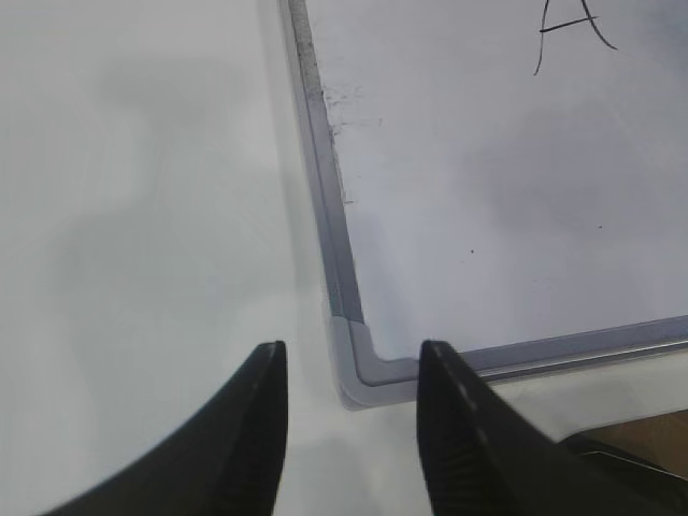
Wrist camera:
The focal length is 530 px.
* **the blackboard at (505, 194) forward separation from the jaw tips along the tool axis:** 20.1 cm.
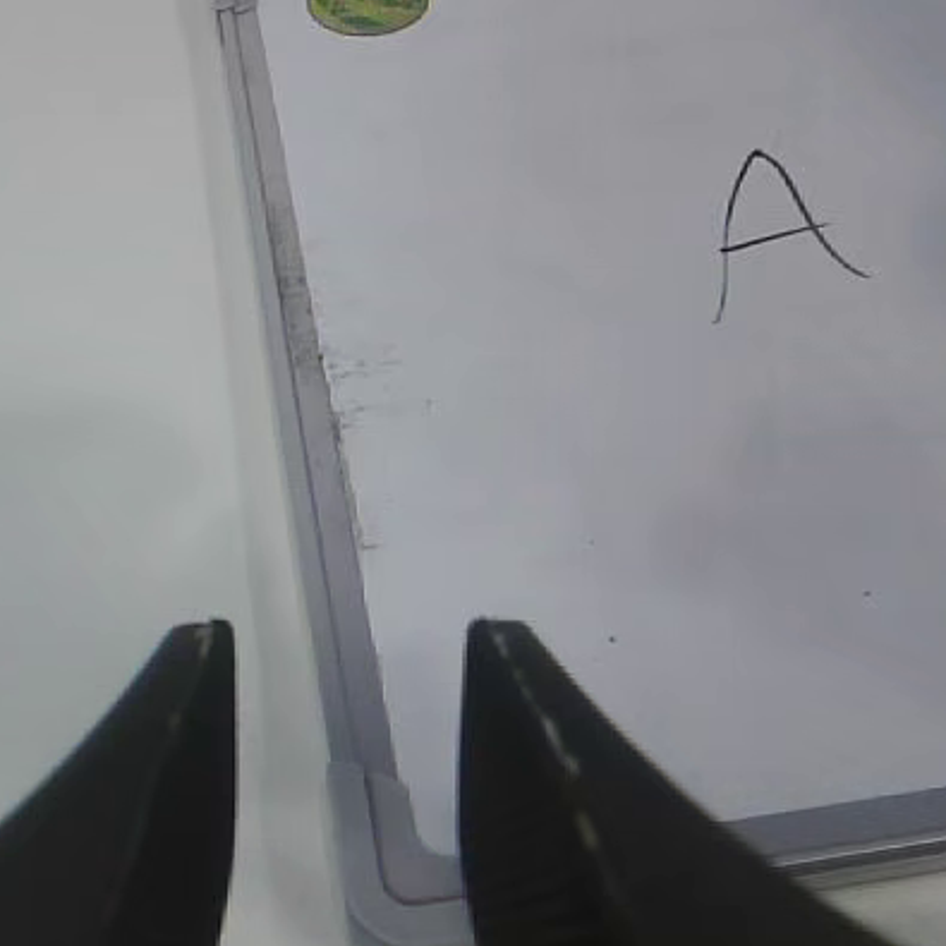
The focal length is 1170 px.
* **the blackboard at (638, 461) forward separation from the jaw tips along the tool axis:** 24.2 cm.
